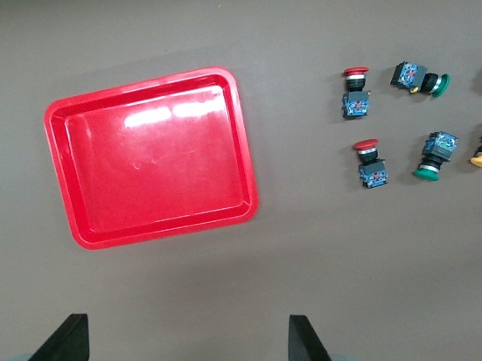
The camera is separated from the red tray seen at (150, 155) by 59.9 centimeters.
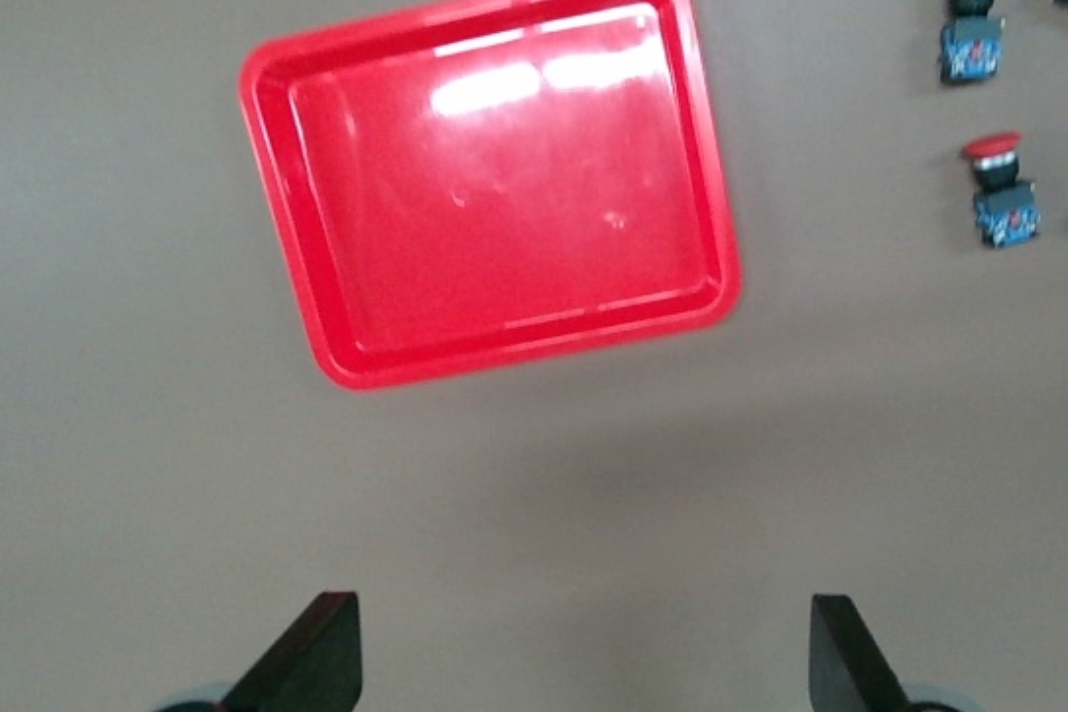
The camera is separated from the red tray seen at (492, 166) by 57.8 centimeters.
